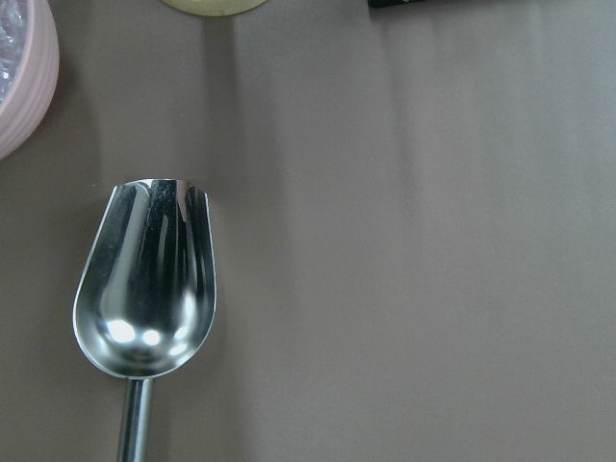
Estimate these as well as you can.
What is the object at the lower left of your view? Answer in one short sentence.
It is a scoop with its handle pointing toward the bottom of the picture.

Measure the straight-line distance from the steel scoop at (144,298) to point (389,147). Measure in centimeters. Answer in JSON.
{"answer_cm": 22.1}

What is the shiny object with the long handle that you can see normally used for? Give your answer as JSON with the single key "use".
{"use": "picking up and transferring loose items such as ice or dry food"}

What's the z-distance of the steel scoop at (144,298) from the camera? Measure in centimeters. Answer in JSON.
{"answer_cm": 31.3}

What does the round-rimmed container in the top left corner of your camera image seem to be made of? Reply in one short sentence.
It seems to be made of pink plastic.

